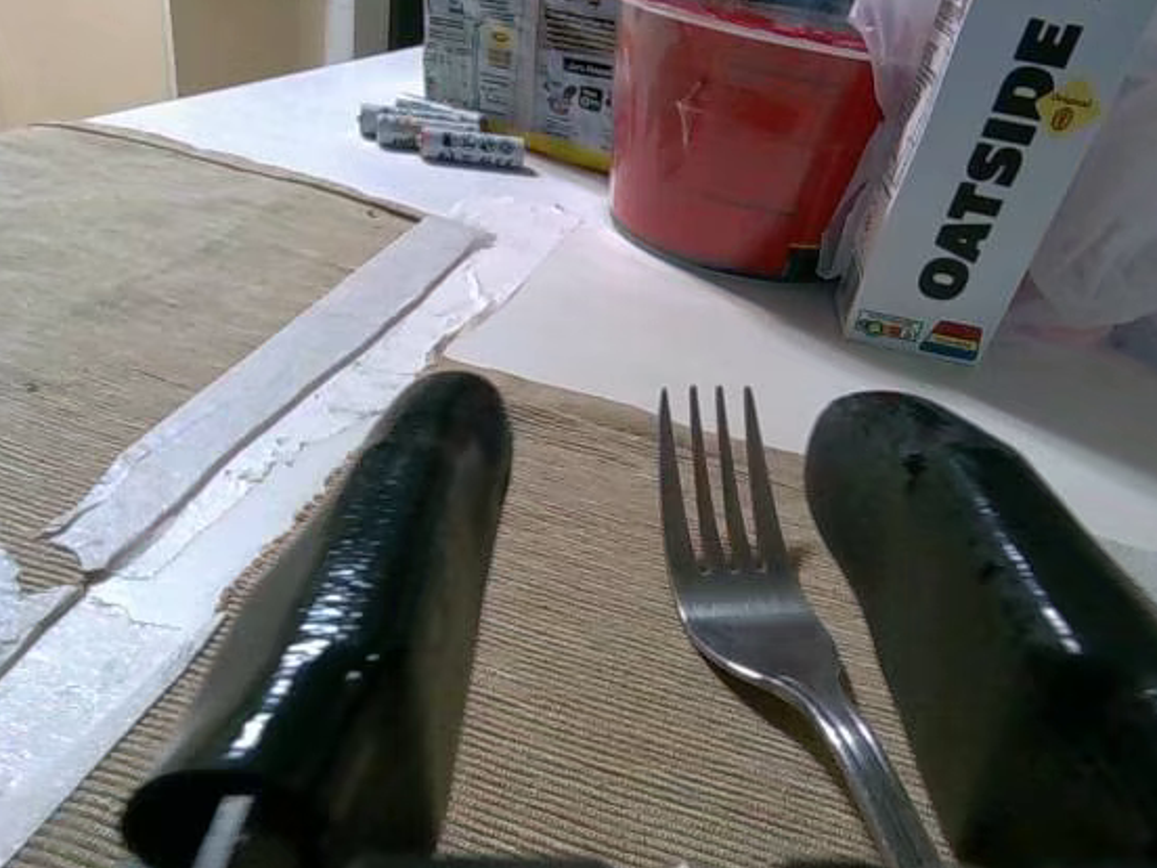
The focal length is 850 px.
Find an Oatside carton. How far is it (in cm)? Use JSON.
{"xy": [1042, 22], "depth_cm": 21.9}
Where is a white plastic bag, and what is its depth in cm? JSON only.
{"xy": [1126, 256], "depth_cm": 25.6}
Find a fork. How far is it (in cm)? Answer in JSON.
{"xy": [745, 609], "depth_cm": 15.4}
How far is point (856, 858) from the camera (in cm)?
11.6
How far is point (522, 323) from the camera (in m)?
0.247
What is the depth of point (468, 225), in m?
0.309
